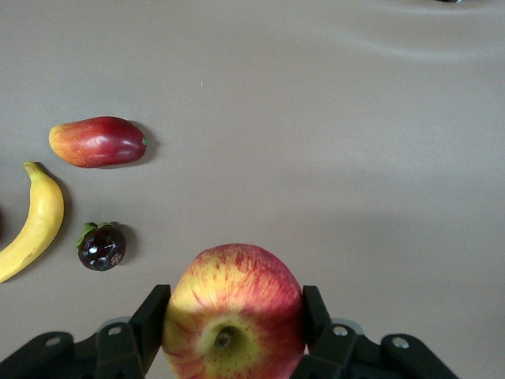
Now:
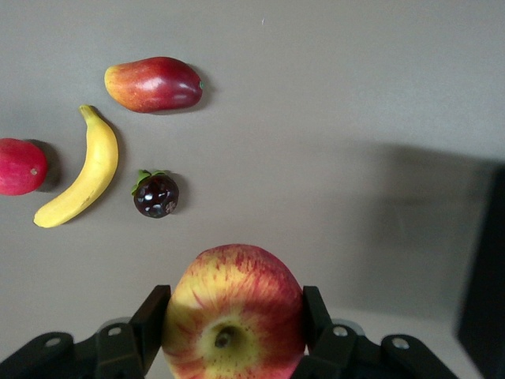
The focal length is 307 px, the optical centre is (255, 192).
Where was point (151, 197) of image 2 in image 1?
[95, 249]
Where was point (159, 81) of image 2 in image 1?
[102, 139]
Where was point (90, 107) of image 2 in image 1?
[35, 164]
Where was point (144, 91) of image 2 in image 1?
[87, 149]
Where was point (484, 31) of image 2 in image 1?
[392, 90]
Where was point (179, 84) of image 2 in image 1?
[122, 141]
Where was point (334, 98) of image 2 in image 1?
[271, 148]
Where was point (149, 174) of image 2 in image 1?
[95, 227]
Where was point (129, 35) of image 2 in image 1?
[76, 97]
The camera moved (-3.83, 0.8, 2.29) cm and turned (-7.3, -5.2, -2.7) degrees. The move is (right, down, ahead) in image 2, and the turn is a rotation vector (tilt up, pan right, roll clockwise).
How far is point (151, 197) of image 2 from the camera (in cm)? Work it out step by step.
In image 1: (95, 249)
Lens distortion: small
Corrected for the turn = (95, 249) rotated by (7.3, 5.2, 2.7) degrees = (129, 201)
Disparity in x = 129 - 151 = -22 px
Pixels from centre = 129 - 255 = -126 px
Depth = (focal length × move right - pixels from centre × move ahead) / disparity = (307 × (-3.83) - (-126) × 2.29) / (-22) = (-1175.81 - (-288.54)) / (-22) = -887.27 / (-22) = 40.3 cm
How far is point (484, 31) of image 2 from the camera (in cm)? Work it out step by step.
In image 1: (392, 90)
Lens distortion: small
Corrected for the turn = (392, 90) rotated by (7.3, 5.2, 2.7) degrees = (442, 46)
Disparity in x = 442 - 484 = -42 px
Pixels from centre = 442 - 255 = 187 px
Depth = (focal length × move right - pixels from centre × move ahead) / disparity = (307 × (-3.83) - 187 × 2.29) / (-42) = (-1175.81 - 428.23) / (-42) = -1604.04 / (-42) = 38.2 cm
